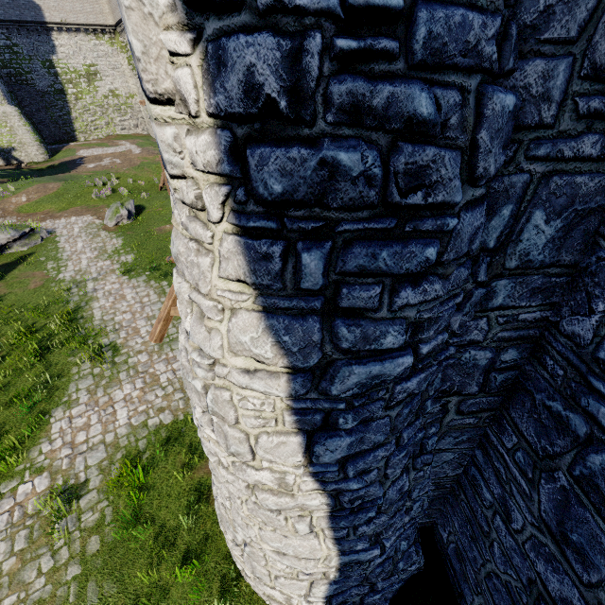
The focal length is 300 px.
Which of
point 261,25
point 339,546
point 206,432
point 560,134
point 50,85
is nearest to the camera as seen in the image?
point 261,25

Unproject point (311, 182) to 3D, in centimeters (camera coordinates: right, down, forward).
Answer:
(5, -65, 165)

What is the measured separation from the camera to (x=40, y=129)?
1623 inches

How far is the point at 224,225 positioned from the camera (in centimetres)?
193

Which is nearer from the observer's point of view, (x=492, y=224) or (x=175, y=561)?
(x=492, y=224)

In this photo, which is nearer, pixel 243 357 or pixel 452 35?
pixel 452 35

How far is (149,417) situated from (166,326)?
16.8 ft

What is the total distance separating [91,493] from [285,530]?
5518 mm

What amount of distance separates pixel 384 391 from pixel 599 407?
171cm

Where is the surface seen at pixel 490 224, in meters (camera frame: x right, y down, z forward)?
(1.40, -0.58, 2.25)

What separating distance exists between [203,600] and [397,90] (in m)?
7.53

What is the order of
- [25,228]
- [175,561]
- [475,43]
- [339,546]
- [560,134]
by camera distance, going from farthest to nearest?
[25,228] → [175,561] → [339,546] → [560,134] → [475,43]

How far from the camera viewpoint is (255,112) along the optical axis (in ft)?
5.04

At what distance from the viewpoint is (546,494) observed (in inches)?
121

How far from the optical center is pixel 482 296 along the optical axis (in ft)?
8.70

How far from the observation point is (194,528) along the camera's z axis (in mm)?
6059

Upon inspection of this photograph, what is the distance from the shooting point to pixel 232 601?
518cm

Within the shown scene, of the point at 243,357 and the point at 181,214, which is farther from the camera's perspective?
the point at 243,357

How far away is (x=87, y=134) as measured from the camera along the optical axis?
44.5 meters

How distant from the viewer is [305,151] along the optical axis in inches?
61.9

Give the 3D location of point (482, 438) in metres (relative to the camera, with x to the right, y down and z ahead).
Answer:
(2.42, 1.82, 4.06)

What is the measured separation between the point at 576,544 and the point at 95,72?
61.7m

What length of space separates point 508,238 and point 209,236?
223 centimetres
